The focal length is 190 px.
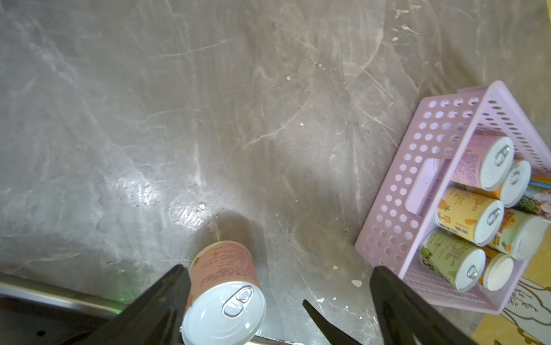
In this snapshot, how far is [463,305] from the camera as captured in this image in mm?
291

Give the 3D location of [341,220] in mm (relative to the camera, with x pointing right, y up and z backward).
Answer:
(95, -73, -282)

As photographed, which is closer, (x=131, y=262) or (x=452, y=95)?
(x=131, y=262)

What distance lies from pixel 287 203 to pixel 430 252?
301mm

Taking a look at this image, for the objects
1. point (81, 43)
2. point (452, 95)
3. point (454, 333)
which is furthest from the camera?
point (452, 95)

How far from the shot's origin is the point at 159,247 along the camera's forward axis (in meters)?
0.203

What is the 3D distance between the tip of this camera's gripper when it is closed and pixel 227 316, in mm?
123

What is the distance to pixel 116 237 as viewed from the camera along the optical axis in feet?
0.613

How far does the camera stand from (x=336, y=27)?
0.218m

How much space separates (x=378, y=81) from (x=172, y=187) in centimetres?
27.7

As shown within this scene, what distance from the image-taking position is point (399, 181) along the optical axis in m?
0.265

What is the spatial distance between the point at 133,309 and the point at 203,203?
0.144 metres

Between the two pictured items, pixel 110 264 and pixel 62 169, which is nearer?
pixel 62 169

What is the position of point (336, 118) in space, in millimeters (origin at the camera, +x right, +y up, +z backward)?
(75, 58, -243)

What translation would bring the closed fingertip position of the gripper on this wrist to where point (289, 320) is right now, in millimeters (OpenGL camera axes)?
(19, -166, -194)

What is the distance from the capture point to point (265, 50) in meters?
0.197

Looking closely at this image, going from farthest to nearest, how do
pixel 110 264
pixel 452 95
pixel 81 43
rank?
1. pixel 452 95
2. pixel 110 264
3. pixel 81 43

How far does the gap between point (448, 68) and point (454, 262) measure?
289mm

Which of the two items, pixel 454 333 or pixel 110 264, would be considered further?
pixel 110 264

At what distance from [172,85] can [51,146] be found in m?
0.106

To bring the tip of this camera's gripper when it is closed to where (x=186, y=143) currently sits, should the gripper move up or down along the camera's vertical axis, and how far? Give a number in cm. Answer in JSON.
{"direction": "up", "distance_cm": 7.2}

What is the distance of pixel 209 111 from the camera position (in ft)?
0.628

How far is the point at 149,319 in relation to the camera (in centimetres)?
7.2

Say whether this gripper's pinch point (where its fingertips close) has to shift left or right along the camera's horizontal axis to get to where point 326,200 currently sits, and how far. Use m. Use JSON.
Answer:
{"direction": "right", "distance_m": 0.069}

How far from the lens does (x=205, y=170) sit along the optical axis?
20.2 cm

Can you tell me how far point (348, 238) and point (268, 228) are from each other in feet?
0.438

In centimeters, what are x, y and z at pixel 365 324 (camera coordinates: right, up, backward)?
(16.5, -27.4, -35.8)
